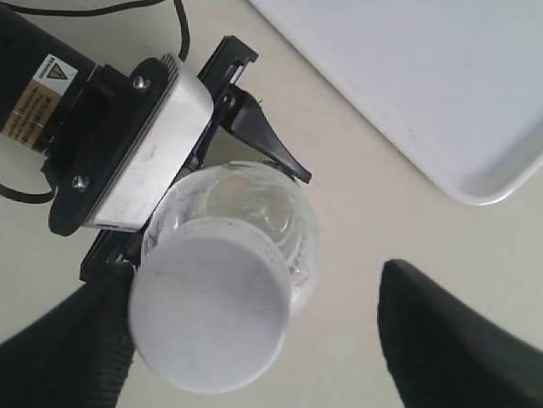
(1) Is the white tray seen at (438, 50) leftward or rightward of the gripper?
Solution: The white tray seen at (438, 50)? right.
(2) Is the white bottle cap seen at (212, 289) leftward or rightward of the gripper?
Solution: The white bottle cap seen at (212, 289)? left.
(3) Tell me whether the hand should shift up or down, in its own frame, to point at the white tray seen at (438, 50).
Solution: It's up in the gripper's frame.
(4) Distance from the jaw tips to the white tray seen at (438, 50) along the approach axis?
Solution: 23.0 cm.
